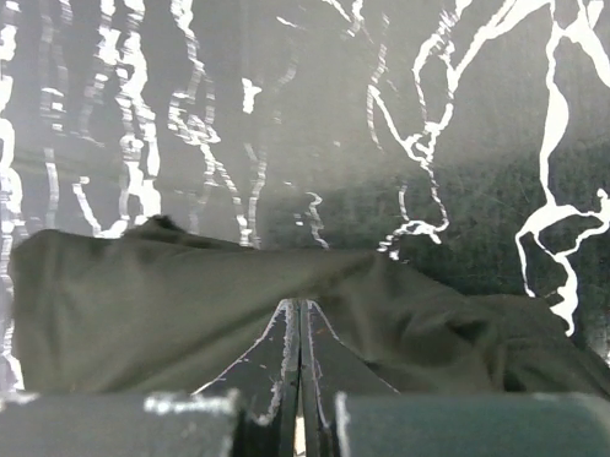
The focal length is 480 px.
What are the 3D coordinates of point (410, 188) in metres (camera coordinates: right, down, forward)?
(0.041, -0.016, 0.188)

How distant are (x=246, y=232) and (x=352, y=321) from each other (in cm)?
7.0

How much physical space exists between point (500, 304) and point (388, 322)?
0.133 feet

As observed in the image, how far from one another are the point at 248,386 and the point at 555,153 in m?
0.136

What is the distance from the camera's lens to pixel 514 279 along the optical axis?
16.7 cm

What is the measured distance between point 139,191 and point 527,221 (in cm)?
19.7

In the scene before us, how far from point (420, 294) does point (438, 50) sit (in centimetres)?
9.4

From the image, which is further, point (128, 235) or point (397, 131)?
point (128, 235)

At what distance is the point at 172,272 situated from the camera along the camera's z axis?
0.229m

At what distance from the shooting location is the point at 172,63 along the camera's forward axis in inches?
10.21

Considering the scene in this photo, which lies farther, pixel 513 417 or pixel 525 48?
pixel 525 48

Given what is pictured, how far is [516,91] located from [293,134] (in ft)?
0.303

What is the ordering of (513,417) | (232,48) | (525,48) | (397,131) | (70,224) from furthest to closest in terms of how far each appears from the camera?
1. (70,224)
2. (232,48)
3. (397,131)
4. (525,48)
5. (513,417)

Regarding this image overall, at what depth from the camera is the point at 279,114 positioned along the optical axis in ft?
0.729

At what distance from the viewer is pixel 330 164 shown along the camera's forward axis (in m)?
0.207

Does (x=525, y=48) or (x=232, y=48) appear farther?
(x=232, y=48)

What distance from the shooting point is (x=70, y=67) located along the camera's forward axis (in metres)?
0.305

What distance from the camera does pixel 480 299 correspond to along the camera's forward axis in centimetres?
17.2

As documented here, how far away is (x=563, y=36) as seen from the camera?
0.541 ft

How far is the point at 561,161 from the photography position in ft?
0.533

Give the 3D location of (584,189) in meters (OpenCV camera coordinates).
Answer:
(0.092, -0.013, 0.158)

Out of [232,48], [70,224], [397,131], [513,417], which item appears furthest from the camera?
[70,224]

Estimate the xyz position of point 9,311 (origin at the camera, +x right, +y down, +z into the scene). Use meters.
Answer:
(-0.203, 0.057, 0.325)
